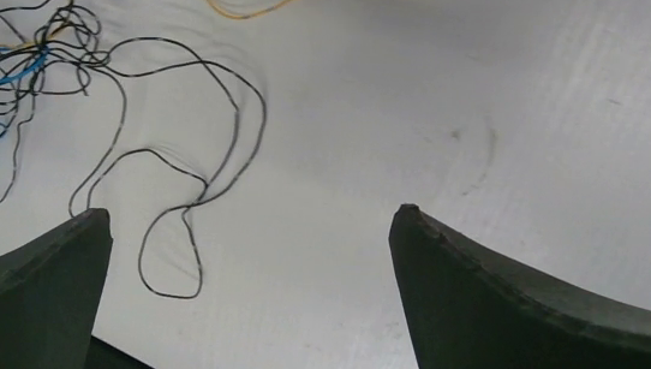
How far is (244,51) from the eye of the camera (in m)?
0.269

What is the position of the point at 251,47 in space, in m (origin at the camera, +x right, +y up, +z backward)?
(-0.040, 0.073, -0.267)

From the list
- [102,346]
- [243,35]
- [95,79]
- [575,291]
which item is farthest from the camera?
[102,346]

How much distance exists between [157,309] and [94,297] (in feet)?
0.771

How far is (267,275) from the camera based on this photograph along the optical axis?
31.4 cm

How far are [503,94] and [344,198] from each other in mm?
94

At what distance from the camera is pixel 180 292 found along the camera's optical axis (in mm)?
338

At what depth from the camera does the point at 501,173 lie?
25.8 centimetres

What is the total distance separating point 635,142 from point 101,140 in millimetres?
285

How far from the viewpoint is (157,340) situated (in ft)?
1.180

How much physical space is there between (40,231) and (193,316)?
133 millimetres

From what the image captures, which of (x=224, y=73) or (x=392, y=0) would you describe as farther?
(x=224, y=73)

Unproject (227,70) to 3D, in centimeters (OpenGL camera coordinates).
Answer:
(-5.5, 6.3, -27.5)

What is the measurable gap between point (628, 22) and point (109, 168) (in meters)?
0.285

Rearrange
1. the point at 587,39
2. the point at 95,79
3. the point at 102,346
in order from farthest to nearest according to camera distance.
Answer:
the point at 102,346 → the point at 95,79 → the point at 587,39

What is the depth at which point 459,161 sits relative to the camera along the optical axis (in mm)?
261

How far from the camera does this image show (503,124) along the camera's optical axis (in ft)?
0.821

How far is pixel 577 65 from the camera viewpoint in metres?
0.234

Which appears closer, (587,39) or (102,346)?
(587,39)

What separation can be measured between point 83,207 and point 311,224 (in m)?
0.164

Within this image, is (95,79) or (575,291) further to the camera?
(95,79)

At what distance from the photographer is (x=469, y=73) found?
0.807 ft

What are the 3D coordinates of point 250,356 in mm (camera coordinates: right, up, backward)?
(-51, -112, -340)
